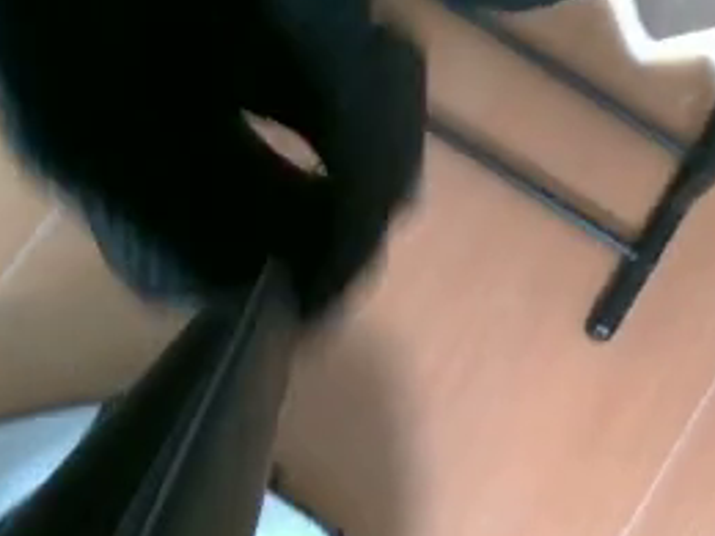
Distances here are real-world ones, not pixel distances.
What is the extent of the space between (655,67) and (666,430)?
514mm

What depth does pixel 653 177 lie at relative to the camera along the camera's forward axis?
1.20 m

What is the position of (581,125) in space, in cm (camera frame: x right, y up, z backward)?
(31.0, 20.0, -122.1)

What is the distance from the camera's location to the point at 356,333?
1.18 metres

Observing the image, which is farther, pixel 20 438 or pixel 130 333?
pixel 130 333

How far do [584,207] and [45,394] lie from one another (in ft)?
2.37

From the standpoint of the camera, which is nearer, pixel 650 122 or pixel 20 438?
pixel 20 438

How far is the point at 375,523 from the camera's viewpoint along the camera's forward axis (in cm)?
112.9

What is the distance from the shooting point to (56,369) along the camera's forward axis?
1.19m

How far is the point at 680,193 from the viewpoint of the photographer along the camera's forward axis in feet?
3.60

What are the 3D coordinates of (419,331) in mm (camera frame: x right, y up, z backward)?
(83, -82, -1176)

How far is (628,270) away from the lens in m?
1.15

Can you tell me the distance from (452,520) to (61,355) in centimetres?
52.4

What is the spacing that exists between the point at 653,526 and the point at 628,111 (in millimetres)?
570

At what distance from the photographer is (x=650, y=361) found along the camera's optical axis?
115.2 centimetres

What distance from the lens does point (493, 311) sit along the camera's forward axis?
117.6 cm

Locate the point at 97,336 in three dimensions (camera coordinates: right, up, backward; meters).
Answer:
(-0.312, -0.088, -1.200)

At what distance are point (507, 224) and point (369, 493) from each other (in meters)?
0.40

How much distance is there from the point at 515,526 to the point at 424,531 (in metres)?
0.12

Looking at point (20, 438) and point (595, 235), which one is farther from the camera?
point (595, 235)

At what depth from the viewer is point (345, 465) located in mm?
1146
